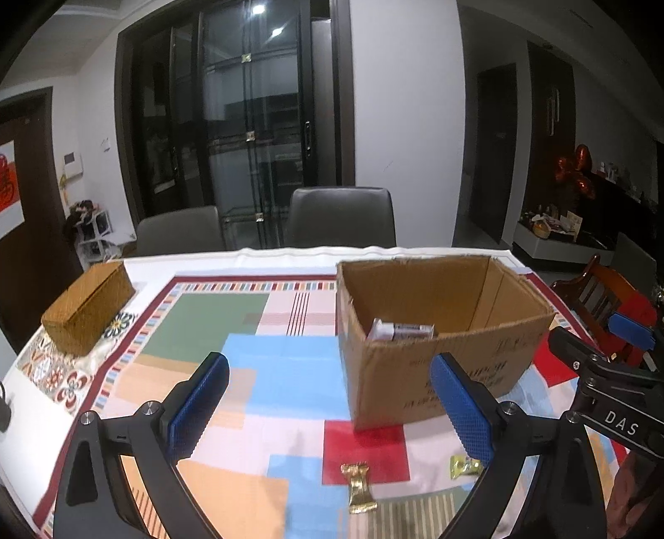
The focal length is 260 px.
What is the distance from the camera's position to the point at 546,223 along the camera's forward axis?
5.484ft

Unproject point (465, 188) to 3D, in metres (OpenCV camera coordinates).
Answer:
(1.856, -1.148, 3.117)

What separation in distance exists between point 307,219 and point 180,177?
3.806 feet

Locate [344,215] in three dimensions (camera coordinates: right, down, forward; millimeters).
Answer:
(43, -193, 900)

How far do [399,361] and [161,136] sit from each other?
2.22 meters

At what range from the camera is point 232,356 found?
37.0 cm

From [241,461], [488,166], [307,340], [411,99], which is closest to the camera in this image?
[241,461]

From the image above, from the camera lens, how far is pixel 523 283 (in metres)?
0.26

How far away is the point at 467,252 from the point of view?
2.175 ft

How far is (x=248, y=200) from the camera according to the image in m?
1.50

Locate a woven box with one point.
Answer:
(88, 308)

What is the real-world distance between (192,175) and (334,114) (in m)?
0.98

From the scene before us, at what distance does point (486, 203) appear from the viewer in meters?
2.77

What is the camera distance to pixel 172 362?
349 millimetres

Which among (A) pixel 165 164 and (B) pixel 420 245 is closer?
(B) pixel 420 245

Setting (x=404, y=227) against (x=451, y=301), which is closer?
(x=451, y=301)

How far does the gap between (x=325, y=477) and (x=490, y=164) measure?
3.42 m

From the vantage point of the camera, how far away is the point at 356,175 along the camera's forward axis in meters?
1.29

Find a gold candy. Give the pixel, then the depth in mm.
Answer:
(358, 488), 192 mm
